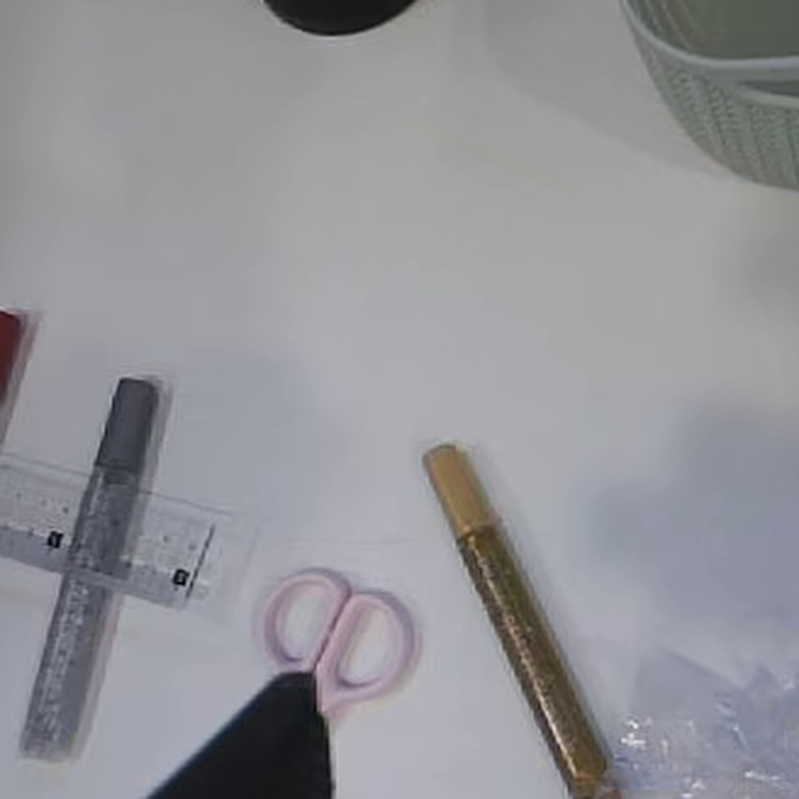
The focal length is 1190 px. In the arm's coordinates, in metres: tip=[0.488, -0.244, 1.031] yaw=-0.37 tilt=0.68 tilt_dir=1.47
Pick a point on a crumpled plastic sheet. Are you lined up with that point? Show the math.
Crumpled plastic sheet: at (732, 753)
Spot straight below the gripper: (724, 711)
Error right in the image ≈ 0.002 m
Error up in the image ≈ -0.012 m
Image right, in the arm's axes = (cos(yaw), sin(yaw)) = (cos(-0.37), sin(-0.37)) = (0.932, -0.362)
Image up, in the arm's axes = (-sin(yaw), cos(yaw)) = (0.362, 0.932)
Move = error right × image right + error up × image up = 0.002 × (0.932, -0.362) + (-0.012) × (0.362, 0.932) = (-0.002, -0.012) m
New position = tip + move = (0.488, -0.244) + (-0.002, -0.012) = (0.486, -0.256) m
Length of the move = √((-0.002)² + (-0.012)²) = 0.012 m
Lined up (within 0.02 m)? 0.012 < 0.02, so yes
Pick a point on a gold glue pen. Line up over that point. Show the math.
Gold glue pen: at (517, 634)
Spot straight below the gripper: (724, 711)
Error right in the image ≈ -0.062 m
Error up in the image ≈ 0.023 m
Image right, in the arm's axes = (cos(yaw), sin(yaw)) = (cos(-0.37), sin(-0.37)) = (0.932, -0.362)
Image up, in the arm's axes = (-sin(yaw), cos(yaw)) = (0.362, 0.932)
Move = error right × image right + error up × image up = -0.062 × (0.932, -0.362) + 0.023 × (0.362, 0.932) = (-0.049, 0.044) m
New position = tip + move = (0.488, -0.244) + (-0.049, 0.044) = (0.439, -0.200) m
Length of the move = √((-0.049)² + 0.044²) = 0.066 m
Lined up to begin with (within 0.02 m)? 0.066 ≥ 0.02, so no
